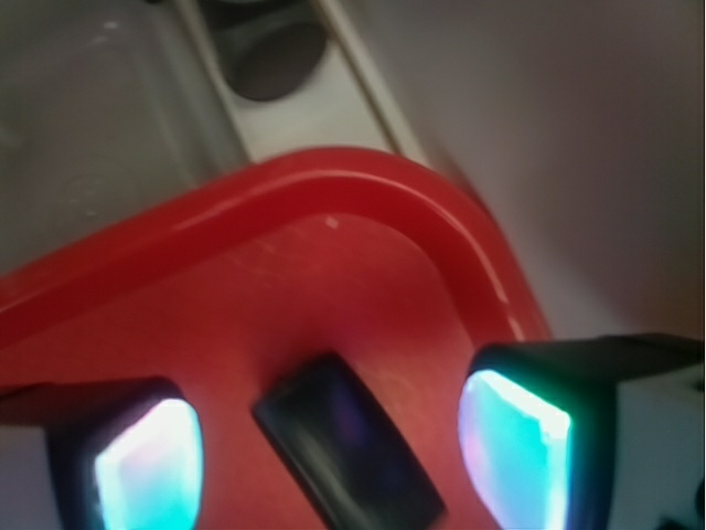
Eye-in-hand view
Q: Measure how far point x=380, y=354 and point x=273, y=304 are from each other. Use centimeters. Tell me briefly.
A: As the crow flies, point x=380, y=354 to point x=273, y=304 is 3.7 centimeters.
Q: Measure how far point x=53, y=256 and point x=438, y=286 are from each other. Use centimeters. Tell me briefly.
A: As the crow flies, point x=53, y=256 to point x=438, y=286 is 11.5 centimeters.
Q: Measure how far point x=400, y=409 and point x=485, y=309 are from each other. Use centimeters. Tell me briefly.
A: As the crow flies, point x=400, y=409 to point x=485, y=309 is 4.1 centimeters.
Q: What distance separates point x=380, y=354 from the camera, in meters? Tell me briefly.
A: Point x=380, y=354 lies at roughly 0.115 meters from the camera.
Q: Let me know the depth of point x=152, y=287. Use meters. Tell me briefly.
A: The range from the camera to point x=152, y=287 is 0.111 meters.
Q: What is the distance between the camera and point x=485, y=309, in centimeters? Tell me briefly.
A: The distance between the lens and point x=485, y=309 is 11.3 centimeters.
